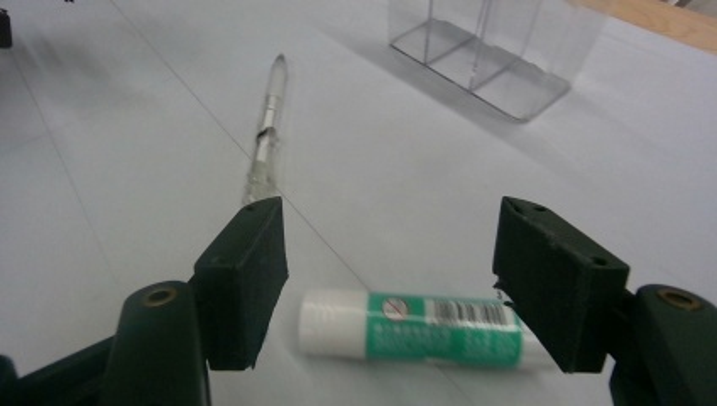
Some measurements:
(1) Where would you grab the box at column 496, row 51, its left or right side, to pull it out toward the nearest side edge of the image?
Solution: right
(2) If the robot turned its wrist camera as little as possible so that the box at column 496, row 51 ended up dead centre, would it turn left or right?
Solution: right
